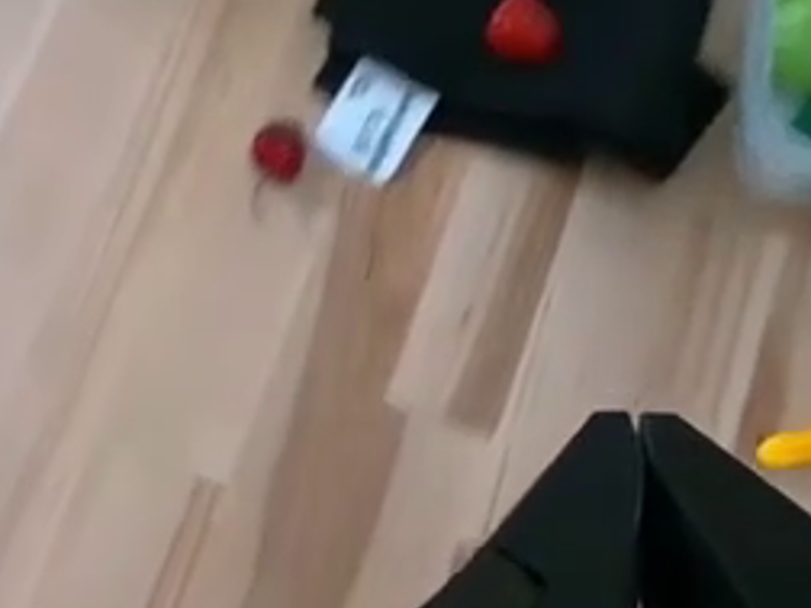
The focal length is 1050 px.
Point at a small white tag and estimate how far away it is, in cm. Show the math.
Location: (381, 104)
Edge pixels: (348, 168), (398, 74)
Size in the image = √((398 - 348)² + (168 - 74)²) = 106 px
Real size ≈ 4.3 cm
Distance = focal length × real size / size in the image = 1050 × 4.3 / 106 = 42.6 cm
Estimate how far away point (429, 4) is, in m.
0.426
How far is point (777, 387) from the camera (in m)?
0.411
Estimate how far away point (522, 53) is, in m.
0.417
